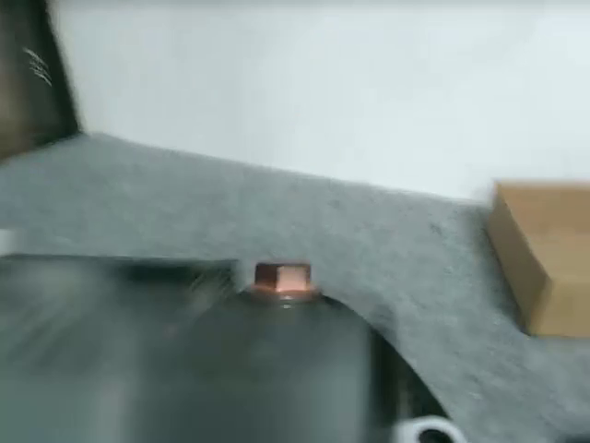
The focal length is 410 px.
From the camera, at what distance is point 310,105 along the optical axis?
510 mm

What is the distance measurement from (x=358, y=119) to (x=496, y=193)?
182 millimetres

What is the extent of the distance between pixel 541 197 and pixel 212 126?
425 mm

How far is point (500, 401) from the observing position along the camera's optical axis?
0.24 m

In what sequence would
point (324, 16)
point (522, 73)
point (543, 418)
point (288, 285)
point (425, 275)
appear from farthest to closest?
point (324, 16) → point (522, 73) → point (425, 275) → point (543, 418) → point (288, 285)

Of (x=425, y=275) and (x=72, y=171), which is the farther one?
(x=72, y=171)

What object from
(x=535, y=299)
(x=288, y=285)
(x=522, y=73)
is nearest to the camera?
(x=288, y=285)

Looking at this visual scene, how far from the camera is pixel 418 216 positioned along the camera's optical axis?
0.45 meters

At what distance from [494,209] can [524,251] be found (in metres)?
0.09

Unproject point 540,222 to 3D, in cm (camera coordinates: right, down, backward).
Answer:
(22.2, 0.1, -39.7)

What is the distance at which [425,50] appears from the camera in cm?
42.5

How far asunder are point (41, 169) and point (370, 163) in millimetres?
482

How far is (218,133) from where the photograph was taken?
23.46 inches

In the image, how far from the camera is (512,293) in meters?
0.32

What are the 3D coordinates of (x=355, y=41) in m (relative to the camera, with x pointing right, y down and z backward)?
(0.053, -0.195, -0.453)

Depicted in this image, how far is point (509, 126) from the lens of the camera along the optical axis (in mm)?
420

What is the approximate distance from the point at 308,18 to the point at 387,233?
0.25m

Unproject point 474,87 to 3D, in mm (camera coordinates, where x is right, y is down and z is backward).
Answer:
(168, -135, -419)

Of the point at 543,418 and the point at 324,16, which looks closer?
the point at 543,418

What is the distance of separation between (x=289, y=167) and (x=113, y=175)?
0.812 feet

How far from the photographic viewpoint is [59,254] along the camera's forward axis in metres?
0.40

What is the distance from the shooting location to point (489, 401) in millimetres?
245
